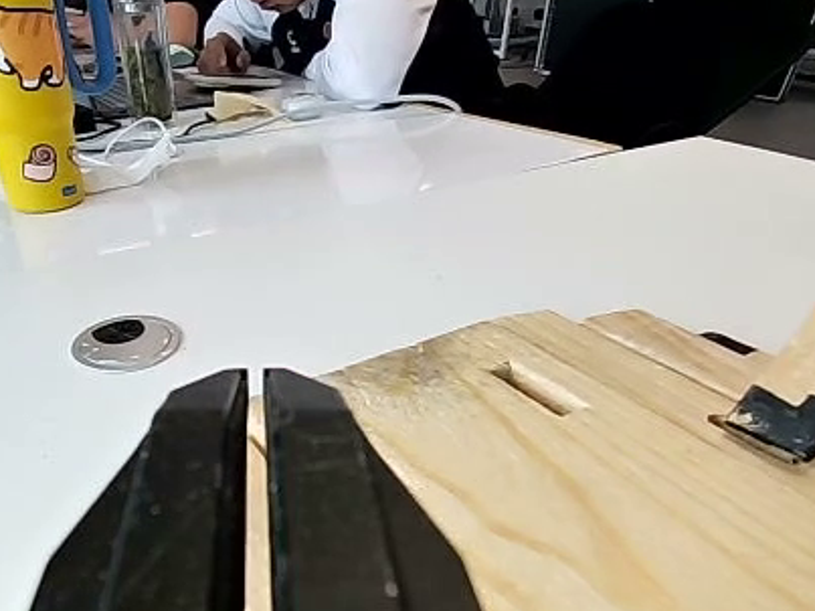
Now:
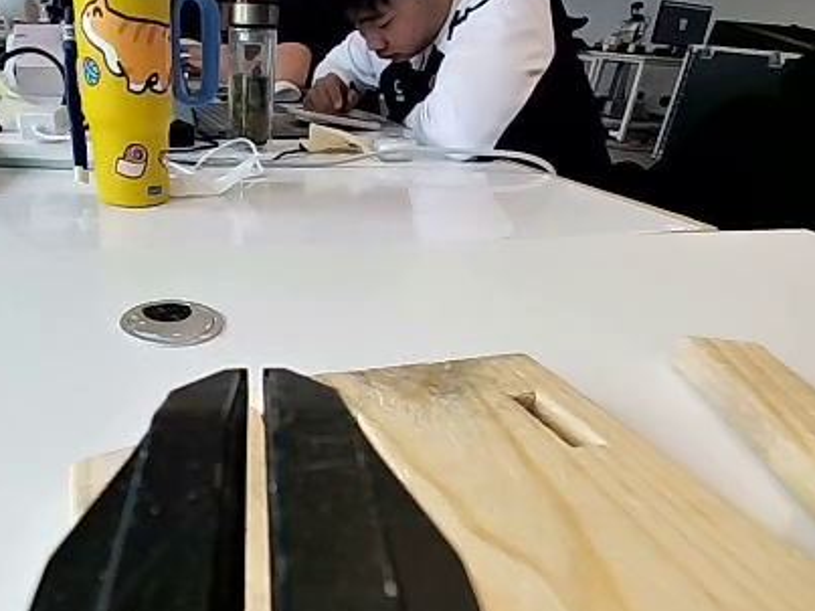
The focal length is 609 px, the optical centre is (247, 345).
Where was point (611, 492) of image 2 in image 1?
[607, 457]
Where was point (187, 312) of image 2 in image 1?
[139, 328]
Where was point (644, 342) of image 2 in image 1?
[585, 280]
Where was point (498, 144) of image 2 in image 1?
[402, 89]
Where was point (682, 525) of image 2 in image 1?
[678, 479]
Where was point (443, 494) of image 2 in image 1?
[454, 493]
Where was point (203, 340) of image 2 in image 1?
[163, 358]
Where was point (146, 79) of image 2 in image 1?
[40, 74]
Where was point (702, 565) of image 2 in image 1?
[707, 518]
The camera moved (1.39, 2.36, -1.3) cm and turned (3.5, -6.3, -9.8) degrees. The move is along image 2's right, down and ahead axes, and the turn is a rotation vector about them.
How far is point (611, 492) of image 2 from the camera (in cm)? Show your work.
In image 1: (607, 457)
Lens distortion: small
Corrected for the turn = (607, 457) rotated by (-3.5, 6.3, 9.8) degrees = (680, 577)
Parallax in y = 577 - 492 = 85 px
Pixels from centre = 577 - 345 = 232 px
Depth = (focal length * move down - pixels from centre * move ahead) / parallax = (609 * 2.36 - 232 * (-1.3)) / 85 = (1437.24 - (-301.6)) / 85 = 1738.84 / 85 = 20.5 cm
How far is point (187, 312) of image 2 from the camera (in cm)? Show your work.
In image 1: (139, 328)
Lens distortion: small
Corrected for the turn = (139, 328) rotated by (-3.5, 6.3, 9.8) degrees = (208, 353)
Parallax in y = 353 - 312 = 41 px
Pixels from centre = 353 - 345 = 8 px
Depth = (focal length * move down - pixels from centre * move ahead) / parallax = (609 * 2.36 - 8 * (-1.3)) / 41 = (1437.24 - (-10.4)) / 41 = 1447.64 / 41 = 35.3 cm
